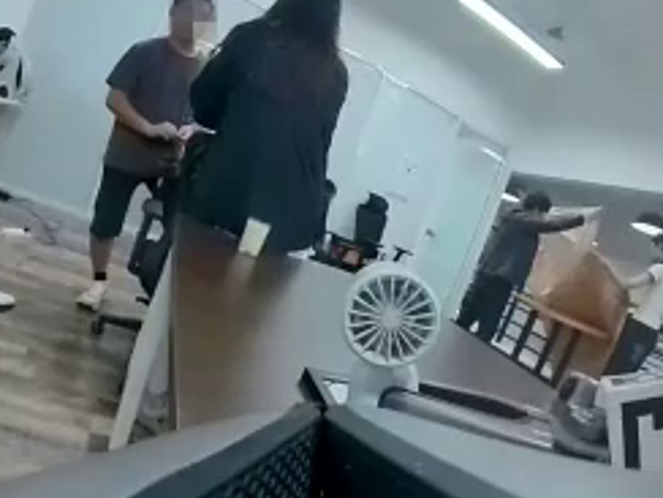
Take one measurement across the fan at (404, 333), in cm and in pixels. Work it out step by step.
Physical span ≈ 5.6 cm
Opposite edges: (346, 333), (438, 333)
Span in the image = 438 - 346 = 92 px
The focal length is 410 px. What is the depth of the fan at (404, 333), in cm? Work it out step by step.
Distance = focal length · physical span / span in the image = 410 · 5.6 / 92 = 25.0 cm
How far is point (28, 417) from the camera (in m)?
1.07
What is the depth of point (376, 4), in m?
4.01
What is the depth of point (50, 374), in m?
1.32
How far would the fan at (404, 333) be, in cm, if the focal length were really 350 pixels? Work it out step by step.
Distance = focal length · physical span / span in the image = 350 · 5.6 / 92 = 21.3 cm
